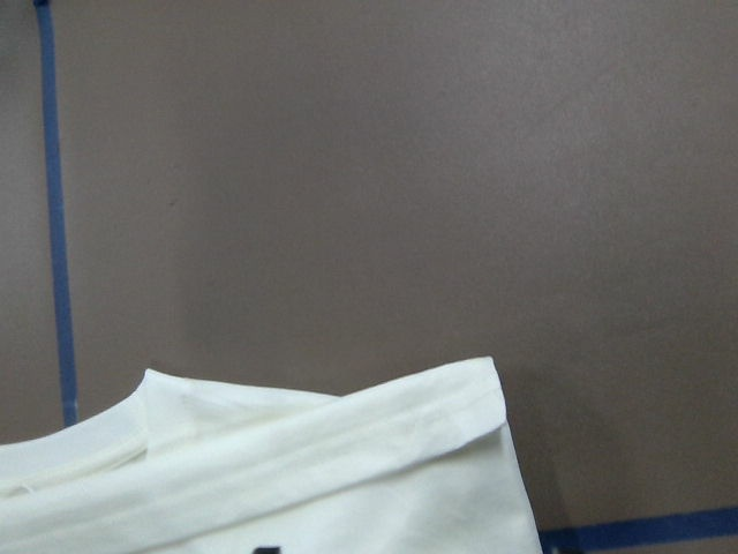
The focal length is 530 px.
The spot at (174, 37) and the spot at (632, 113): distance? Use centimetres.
My estimate is 24.4 centimetres.
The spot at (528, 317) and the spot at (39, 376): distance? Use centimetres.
My estimate is 25.6 centimetres.
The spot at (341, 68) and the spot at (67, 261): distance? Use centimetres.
My estimate is 18.4 centimetres.
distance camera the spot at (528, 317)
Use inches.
Maybe 8.9 inches.
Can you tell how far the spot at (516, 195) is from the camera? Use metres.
0.237 metres.
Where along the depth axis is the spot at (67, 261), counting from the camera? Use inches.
About 11.6 inches from the camera.
